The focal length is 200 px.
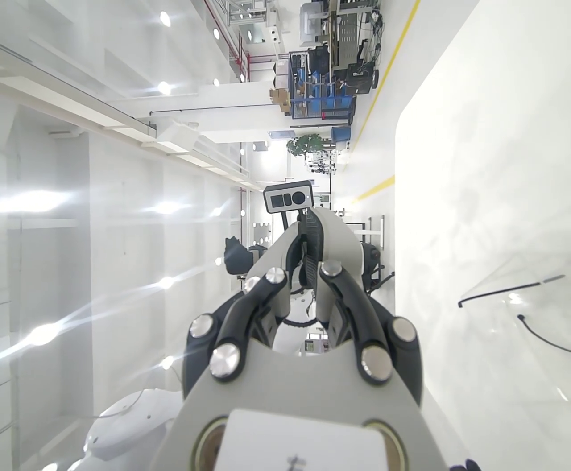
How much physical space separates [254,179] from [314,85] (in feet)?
12.915

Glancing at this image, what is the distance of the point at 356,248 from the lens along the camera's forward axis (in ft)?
0.346

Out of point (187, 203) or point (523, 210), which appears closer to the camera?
point (523, 210)

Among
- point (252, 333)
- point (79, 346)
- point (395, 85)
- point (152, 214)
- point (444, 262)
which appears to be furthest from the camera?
point (152, 214)

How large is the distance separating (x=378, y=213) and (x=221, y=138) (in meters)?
4.791

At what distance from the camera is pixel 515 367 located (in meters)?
0.200

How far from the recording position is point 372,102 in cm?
327.1

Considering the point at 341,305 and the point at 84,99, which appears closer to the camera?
the point at 341,305

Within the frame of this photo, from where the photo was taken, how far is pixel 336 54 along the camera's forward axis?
11.393 ft

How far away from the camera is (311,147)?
19.222 feet

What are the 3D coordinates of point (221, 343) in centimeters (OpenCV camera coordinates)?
(-2.6, 3.9, 6.3)

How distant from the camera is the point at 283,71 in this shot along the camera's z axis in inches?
180.69

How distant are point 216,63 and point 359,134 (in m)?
4.626

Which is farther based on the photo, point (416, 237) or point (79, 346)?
point (79, 346)

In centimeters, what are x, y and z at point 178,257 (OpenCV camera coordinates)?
(-303.6, 91.1, 482.2)

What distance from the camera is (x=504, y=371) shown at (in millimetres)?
213

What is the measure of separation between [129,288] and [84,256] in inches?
36.51

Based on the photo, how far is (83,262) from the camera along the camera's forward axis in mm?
3359

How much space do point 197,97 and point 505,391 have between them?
6552 millimetres

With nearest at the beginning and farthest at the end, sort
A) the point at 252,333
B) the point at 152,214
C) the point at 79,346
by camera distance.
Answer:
the point at 252,333
the point at 79,346
the point at 152,214

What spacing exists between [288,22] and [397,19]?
9.900ft

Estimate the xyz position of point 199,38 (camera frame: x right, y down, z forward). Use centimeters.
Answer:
(-267.3, -470.7, 514.9)

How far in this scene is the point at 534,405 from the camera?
7.05 inches
